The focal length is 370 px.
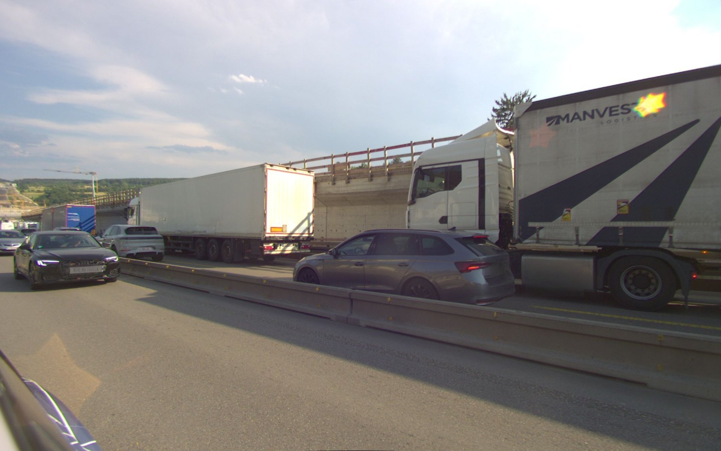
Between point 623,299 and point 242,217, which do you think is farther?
point 242,217

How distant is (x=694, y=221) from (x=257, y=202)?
12.8m

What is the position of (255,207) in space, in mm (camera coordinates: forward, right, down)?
(14853, -3962, -649)

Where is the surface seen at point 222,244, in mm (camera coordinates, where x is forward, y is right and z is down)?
(16900, -5996, 901)

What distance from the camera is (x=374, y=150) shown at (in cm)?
1913

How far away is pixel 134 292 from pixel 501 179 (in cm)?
879

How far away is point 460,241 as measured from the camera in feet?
18.7

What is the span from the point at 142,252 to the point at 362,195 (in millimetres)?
10661

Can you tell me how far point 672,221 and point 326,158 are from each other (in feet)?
56.2

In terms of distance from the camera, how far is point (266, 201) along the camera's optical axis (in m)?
14.3

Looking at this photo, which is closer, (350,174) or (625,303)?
(625,303)

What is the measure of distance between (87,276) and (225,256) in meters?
6.17

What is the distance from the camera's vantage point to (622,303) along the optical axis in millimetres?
7059

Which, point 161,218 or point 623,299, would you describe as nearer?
point 623,299

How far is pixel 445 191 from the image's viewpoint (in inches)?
357

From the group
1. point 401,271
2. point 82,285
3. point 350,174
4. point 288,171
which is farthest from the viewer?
point 350,174

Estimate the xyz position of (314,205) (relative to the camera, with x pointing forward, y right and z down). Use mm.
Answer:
(15883, -1711, -764)

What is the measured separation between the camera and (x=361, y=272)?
6735mm

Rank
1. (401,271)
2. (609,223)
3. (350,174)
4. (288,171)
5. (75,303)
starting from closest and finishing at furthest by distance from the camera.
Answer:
(401,271) → (609,223) → (75,303) → (288,171) → (350,174)

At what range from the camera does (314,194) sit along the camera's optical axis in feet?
52.1

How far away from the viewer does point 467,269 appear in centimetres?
548

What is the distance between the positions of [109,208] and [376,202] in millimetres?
45376

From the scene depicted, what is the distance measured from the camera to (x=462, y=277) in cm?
549
